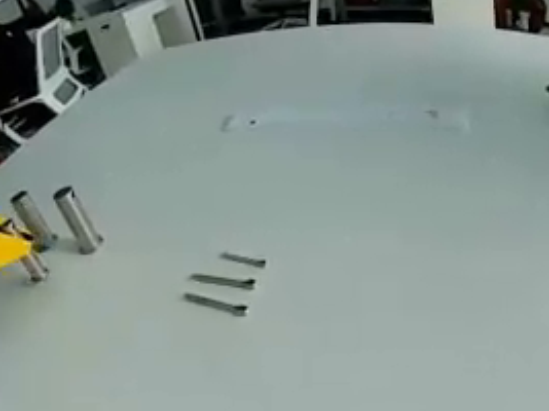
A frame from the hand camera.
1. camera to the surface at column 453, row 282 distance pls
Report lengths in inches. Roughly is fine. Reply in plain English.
The surface at column 453, row 282 sits 11 inches from the camera.
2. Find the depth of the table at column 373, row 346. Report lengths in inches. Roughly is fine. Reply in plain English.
Seen from the camera, the table at column 373, row 346 lies at a depth of 10 inches.
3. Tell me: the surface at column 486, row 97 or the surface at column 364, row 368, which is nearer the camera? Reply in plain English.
Out of the surface at column 486, row 97 and the surface at column 364, row 368, closest to the camera is the surface at column 364, row 368.
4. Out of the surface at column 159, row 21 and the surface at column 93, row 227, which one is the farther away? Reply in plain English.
Between the surface at column 159, row 21 and the surface at column 93, row 227, the greater distance from the camera belongs to the surface at column 159, row 21.
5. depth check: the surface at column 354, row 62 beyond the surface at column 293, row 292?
yes
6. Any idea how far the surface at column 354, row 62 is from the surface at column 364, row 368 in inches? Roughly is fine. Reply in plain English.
Measured in 3D, the distance from the surface at column 354, row 62 to the surface at column 364, row 368 is 23 inches.
